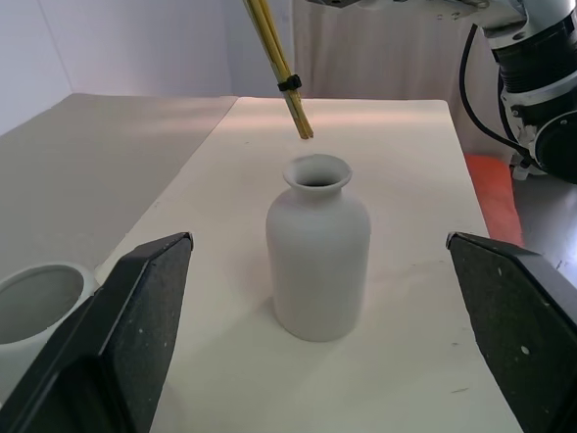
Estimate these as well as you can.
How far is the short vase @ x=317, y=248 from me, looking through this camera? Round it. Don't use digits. Twenty-six centimetres.
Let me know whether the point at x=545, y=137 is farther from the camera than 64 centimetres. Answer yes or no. No.
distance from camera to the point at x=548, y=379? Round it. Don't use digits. Seven centimetres.
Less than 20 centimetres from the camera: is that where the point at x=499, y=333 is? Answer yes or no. Yes.
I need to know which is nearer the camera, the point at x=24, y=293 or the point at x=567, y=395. The point at x=567, y=395.
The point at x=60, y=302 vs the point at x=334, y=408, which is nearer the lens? The point at x=60, y=302.
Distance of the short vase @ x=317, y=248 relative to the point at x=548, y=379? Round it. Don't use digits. Nineteen centimetres.
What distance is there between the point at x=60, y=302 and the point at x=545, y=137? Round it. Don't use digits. Thirty-five centimetres.
